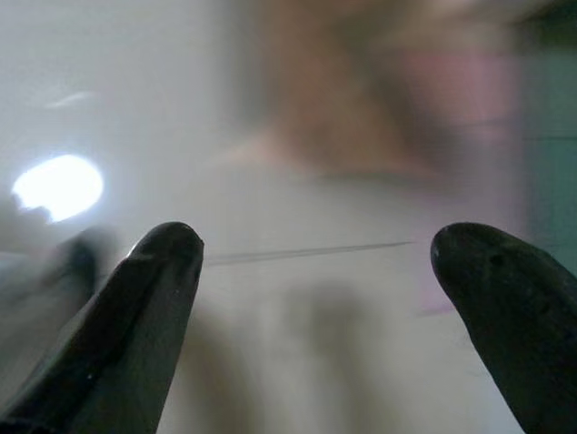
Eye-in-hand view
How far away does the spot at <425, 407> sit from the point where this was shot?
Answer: 83.2cm.
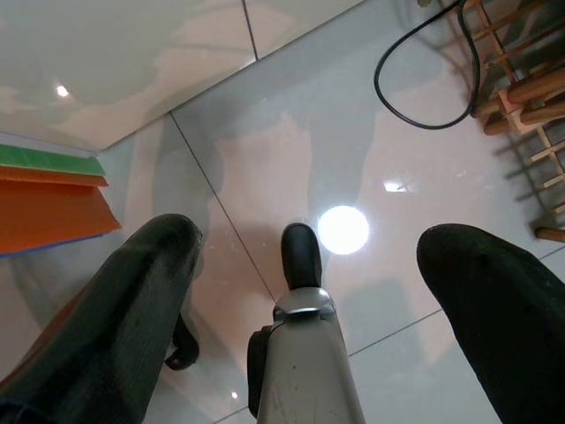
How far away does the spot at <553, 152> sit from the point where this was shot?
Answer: 55.2cm.
